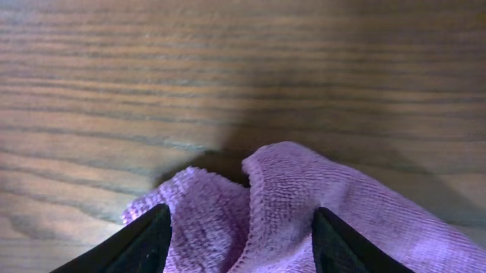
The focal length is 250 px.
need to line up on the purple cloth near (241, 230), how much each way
Just 0.1 cm right and 1.3 cm down.
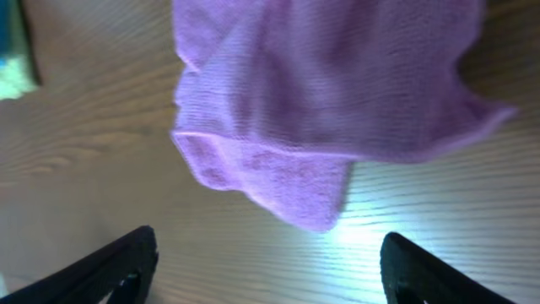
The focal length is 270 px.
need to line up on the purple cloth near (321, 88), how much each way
Just 2.6 cm right and 4.4 cm up.
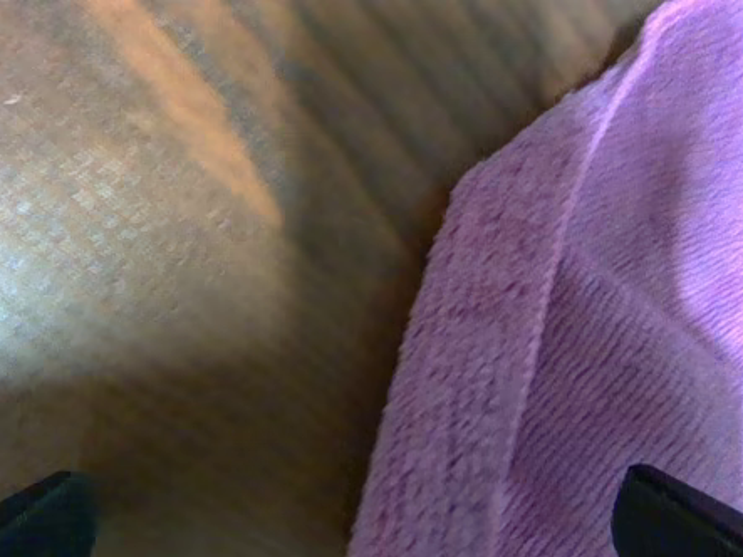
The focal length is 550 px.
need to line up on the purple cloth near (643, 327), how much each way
Just 7.3 cm right and 1.0 cm up.
